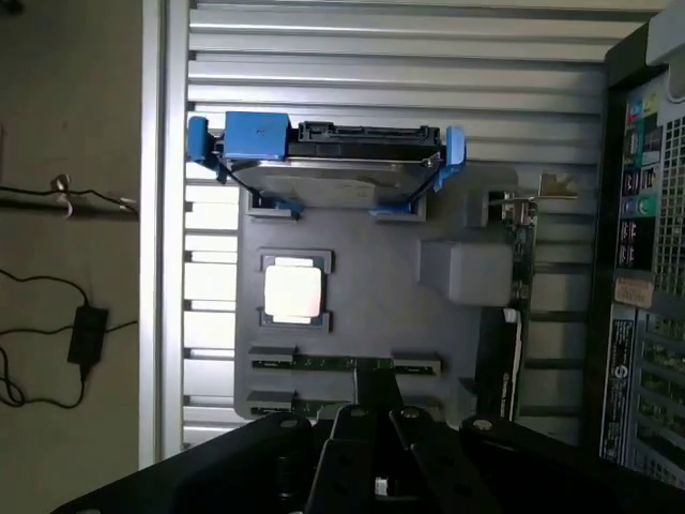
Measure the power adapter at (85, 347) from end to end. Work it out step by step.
Physical span: about 20.5 cm
Edges: (80, 373), (93, 307)
Span in pixels = sqrt((93 - 80)^2 + (373 - 307)^2) = 67 px
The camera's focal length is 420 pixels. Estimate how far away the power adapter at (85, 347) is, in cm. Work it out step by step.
Depth = focal length * physical span / span in pixels = 420 * 20.5 / 67 = 128.5 cm
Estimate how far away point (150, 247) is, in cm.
34.2
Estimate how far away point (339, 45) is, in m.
0.33
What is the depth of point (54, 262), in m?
1.22
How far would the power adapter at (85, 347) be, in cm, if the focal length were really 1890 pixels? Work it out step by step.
Depth = focal length * physical span / span in pixels = 1890 * 20.5 / 67 = 578.3 cm
